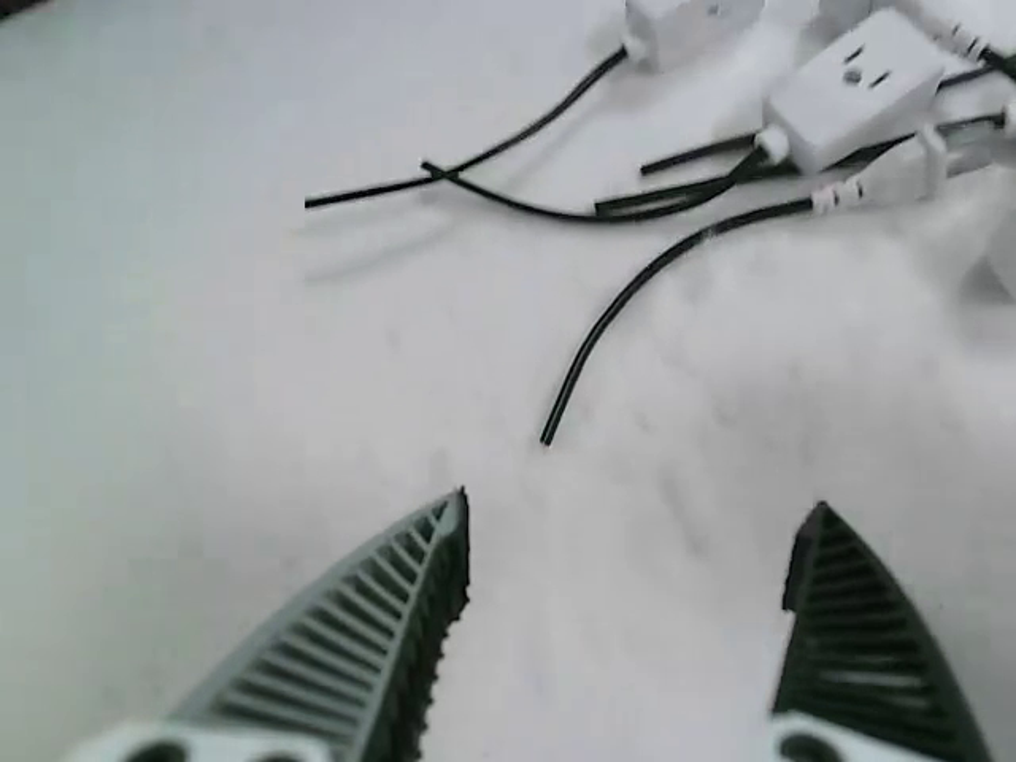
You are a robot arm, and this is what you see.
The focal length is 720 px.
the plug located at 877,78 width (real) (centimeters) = 2.9
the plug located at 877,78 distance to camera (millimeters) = 202
